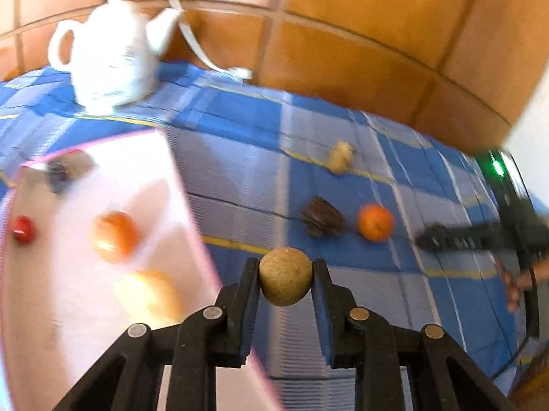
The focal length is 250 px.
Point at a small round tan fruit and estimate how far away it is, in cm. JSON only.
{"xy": [285, 276], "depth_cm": 10.6}
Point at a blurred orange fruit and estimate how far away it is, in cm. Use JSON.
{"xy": [115, 235], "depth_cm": 15.2}
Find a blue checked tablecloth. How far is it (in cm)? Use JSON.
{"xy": [246, 144], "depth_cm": 32.2}
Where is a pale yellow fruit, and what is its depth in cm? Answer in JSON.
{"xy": [149, 293], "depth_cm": 13.7}
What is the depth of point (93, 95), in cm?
27.1
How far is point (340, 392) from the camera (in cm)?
14.5
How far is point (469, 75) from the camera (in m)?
0.433
